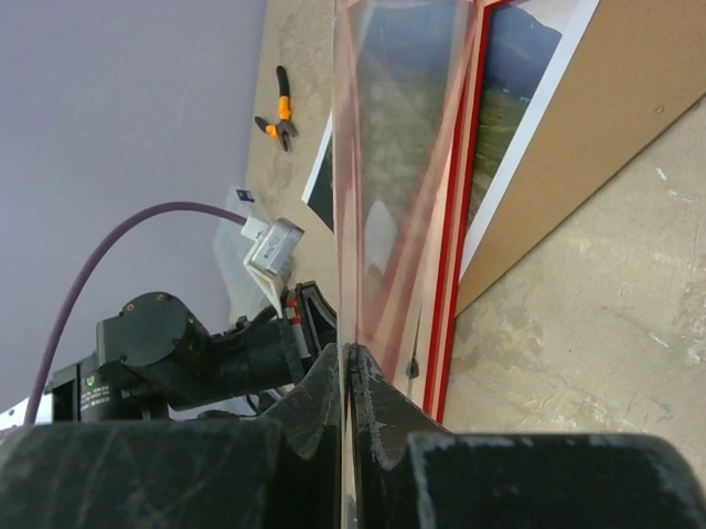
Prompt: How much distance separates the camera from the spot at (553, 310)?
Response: 338 millimetres from the camera.

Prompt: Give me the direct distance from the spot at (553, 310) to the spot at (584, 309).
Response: About 23 millimetres apart.

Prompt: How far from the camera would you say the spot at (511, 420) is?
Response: I'd say 362 millimetres.

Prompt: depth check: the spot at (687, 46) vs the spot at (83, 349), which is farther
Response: Looks like the spot at (83, 349).

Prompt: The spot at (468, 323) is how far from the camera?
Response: It's about 403 millimetres away.

